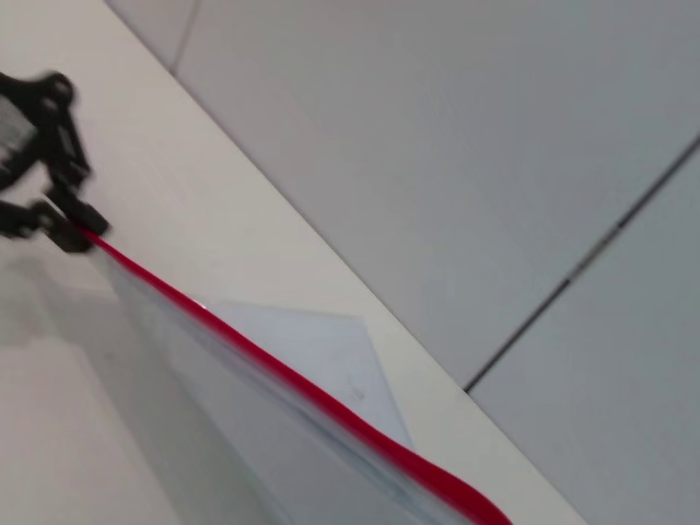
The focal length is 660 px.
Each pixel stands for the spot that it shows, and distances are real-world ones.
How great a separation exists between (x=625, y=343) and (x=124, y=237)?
0.318m

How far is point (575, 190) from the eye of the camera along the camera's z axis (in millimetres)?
395

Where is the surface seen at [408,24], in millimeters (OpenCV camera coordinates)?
(34, -160, 445)

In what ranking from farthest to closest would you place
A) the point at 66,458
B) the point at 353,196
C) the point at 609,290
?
the point at 353,196 → the point at 609,290 → the point at 66,458

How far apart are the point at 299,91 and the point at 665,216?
0.289 metres

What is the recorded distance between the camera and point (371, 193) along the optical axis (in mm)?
500

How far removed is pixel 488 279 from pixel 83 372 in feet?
0.846

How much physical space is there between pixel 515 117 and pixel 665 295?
5.37 inches

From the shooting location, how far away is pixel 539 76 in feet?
1.291

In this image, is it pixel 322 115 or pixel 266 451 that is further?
pixel 322 115

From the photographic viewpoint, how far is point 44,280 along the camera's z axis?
0.375m

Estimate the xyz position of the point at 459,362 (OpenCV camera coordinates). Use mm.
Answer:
(75, 72, 483)

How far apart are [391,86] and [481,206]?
4.22 inches

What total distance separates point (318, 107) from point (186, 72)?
0.541 ft

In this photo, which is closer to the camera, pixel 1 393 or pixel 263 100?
pixel 1 393

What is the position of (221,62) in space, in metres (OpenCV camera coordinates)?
(-0.117, -0.174, 0.576)

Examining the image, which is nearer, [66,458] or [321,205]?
[66,458]

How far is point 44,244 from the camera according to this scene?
15.52 inches

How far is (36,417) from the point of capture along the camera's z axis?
0.315m

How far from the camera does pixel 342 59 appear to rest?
48.8cm

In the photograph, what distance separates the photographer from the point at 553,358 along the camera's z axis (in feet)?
1.417

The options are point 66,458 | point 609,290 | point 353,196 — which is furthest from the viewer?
point 353,196

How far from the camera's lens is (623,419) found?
41.1 centimetres
